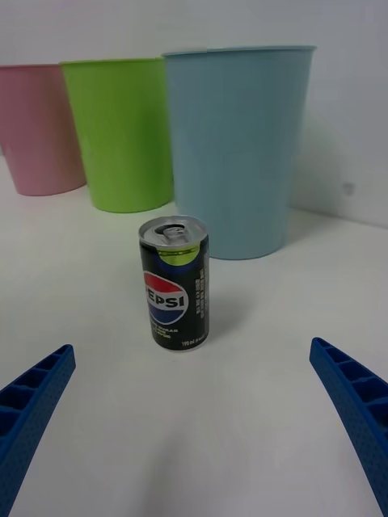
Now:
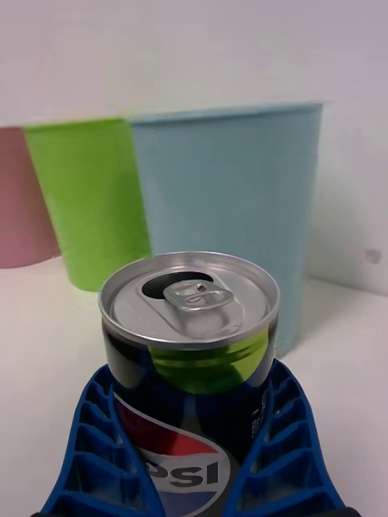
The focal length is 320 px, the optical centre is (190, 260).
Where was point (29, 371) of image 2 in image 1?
[72, 261]
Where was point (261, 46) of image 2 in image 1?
[269, 1]
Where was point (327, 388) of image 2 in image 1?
[301, 273]
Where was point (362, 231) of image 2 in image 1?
[341, 167]
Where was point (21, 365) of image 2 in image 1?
[64, 258]
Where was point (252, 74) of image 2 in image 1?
[260, 27]
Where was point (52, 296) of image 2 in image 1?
[80, 216]
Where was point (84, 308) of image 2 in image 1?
[109, 224]
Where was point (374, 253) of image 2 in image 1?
[349, 186]
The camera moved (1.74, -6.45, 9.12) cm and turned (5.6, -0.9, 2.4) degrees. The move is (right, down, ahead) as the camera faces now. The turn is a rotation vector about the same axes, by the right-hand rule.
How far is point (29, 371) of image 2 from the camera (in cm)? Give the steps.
Same point in image 1: (72, 261)
Lens distortion: small
With the camera's turn undone = (72, 261) rotated by (-5.6, 0.9, -2.4) degrees = (78, 297)
Parallax in y = 297 − 371 = -74 px
Pixels from centre = 297 − 260 = 37 px
Depth = (focal length × move down − pixels from centre × move ahead) ÷ parallax = (320 × (-6.45) − 37 × 9.12) ÷ (-74) = (-2064 − 337.44) ÷ (-74) = -2401.44 ÷ (-74) = 32.5 cm
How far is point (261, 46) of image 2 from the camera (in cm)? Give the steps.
Same point in image 1: (269, 1)
Lens distortion: too large to triangulate
Estimated depth ≈ 35.8 cm
